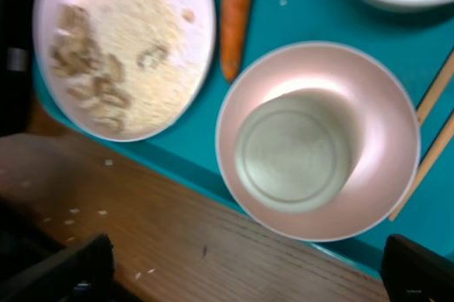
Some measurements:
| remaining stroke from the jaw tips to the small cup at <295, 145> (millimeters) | 50 |
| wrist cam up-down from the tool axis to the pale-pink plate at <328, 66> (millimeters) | up: 42 |
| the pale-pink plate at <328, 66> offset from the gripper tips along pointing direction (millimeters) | 107 |
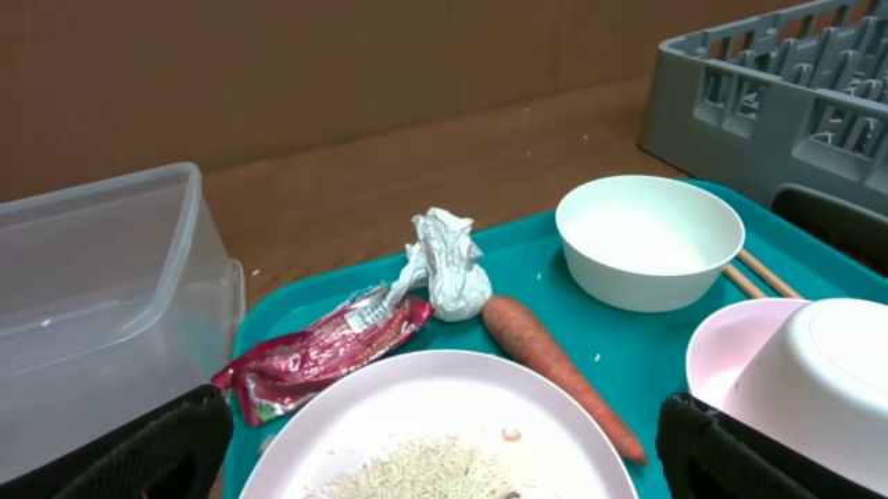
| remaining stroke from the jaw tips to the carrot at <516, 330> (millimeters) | 154 |
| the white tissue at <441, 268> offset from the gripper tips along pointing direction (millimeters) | 192 |
